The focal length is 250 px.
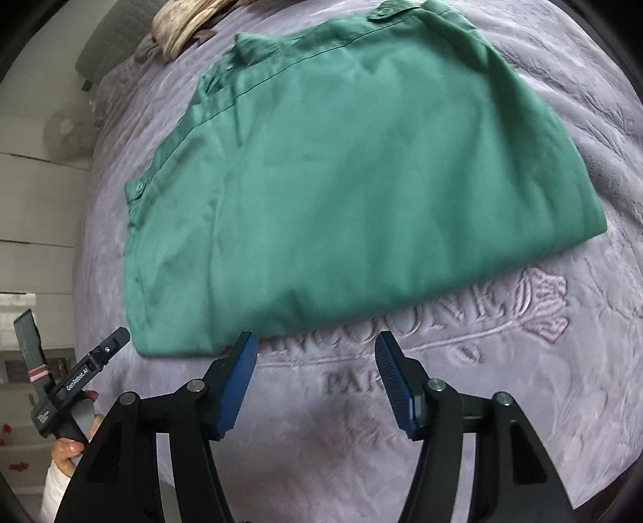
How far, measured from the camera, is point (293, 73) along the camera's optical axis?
0.596 feet

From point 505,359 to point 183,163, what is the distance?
0.355 meters

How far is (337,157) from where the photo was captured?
0.156m

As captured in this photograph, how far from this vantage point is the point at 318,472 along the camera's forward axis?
0.132 metres

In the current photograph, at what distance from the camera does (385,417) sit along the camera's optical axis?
125mm

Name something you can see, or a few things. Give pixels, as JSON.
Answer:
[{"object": "bedspread", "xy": [522, 362]}]

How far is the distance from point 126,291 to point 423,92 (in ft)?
1.488

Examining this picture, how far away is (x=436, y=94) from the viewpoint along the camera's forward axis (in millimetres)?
127

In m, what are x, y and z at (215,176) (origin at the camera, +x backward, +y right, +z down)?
(-0.226, -0.103, -0.100)

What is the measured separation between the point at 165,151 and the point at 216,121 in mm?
124

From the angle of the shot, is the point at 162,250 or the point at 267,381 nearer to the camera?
the point at 267,381

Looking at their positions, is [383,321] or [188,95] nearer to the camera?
[383,321]

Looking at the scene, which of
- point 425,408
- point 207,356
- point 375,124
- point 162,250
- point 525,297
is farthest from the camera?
point 162,250

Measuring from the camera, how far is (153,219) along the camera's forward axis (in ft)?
0.946

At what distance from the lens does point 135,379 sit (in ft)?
1.075

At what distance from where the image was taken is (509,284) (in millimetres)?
113

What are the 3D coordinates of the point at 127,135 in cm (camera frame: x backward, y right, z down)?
(-45.2, -51.9, -38.3)

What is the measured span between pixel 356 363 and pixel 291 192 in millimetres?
121
